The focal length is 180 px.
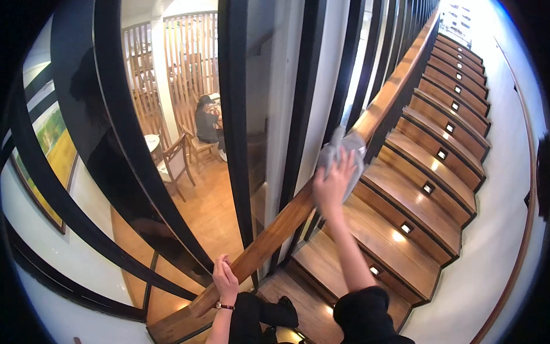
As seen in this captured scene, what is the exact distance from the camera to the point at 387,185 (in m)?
1.07

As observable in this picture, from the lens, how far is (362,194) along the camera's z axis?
3.746 ft

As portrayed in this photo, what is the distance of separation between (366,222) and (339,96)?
1.00m

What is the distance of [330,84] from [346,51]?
10.5cm

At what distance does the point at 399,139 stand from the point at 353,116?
982mm

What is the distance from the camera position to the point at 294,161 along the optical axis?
1.455ft

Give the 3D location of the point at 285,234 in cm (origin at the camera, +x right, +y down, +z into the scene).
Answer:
(2.7, 16.4, 45.5)

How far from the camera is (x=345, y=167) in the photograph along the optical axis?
43.9cm

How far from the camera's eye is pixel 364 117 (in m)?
0.49

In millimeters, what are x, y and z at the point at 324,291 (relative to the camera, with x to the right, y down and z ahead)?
(336, 812, 1003)

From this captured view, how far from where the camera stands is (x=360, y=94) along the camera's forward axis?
1.680ft

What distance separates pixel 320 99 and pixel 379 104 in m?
0.22

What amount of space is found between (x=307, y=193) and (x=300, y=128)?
0.18 meters

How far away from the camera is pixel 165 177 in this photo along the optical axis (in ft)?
7.48

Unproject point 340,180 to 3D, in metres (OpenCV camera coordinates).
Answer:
(0.164, 0.022, 0.427)

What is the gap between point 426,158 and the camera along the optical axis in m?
1.08

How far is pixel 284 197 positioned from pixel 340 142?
231 millimetres

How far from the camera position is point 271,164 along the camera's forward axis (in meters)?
0.47
